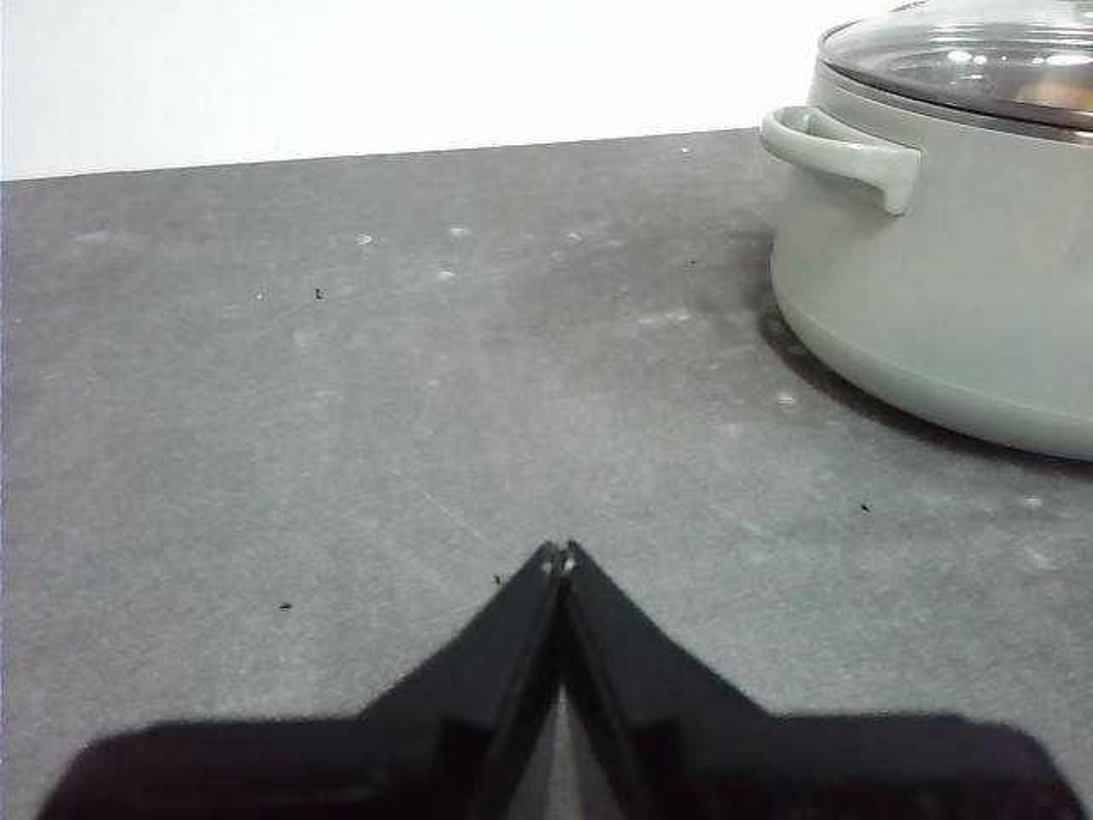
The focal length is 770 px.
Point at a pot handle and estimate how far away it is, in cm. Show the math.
Pixel: (882, 166)
Opposite edges: (762, 123), (913, 186)
Span in the image = √((913 - 762)² + (186 - 123)²) = 164 px
Actual span ≈ 6.2 cm
Distance = focal length × actual span / span in the image = 770 × 6.2 / 164 = 29.1 cm
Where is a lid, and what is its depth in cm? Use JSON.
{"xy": [974, 64], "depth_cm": 40.3}
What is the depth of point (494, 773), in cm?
7.5
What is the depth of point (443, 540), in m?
0.29
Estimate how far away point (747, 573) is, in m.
0.28
